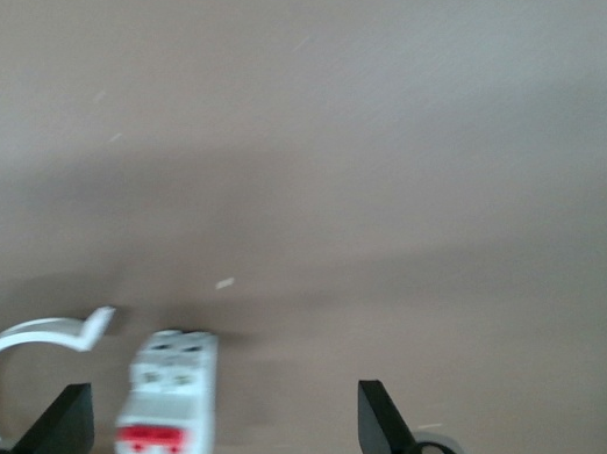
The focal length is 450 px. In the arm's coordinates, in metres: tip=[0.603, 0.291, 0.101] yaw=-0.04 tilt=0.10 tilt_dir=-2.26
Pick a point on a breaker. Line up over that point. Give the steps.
Breaker: pixel (165, 420)
Going straight down, the gripper lands at: (245, 294)
Offset right in the picture ≈ -0.037 m
Offset up in the picture ≈ -0.049 m
Picture right, in the arm's axes = (cos(yaw), sin(yaw)) = (cos(-0.04), sin(-0.04)) = (0.999, -0.040)
Picture up, in the arm's axes = (-sin(yaw), cos(yaw)) = (0.040, 0.999)
Move = offset right · picture right + offset up · picture up = -0.037 · (0.999, -0.040) + (-0.049) · (0.040, 0.999) = (-0.039, -0.047) m
New position = tip + move = (0.603, 0.291) + (-0.039, -0.047) = (0.564, 0.244) m
Distance to move = √((-0.039)² + (-0.047)²) = 0.061 m
Lined up before moving (within 0.02 m)? 0.061 ≥ 0.02, so no
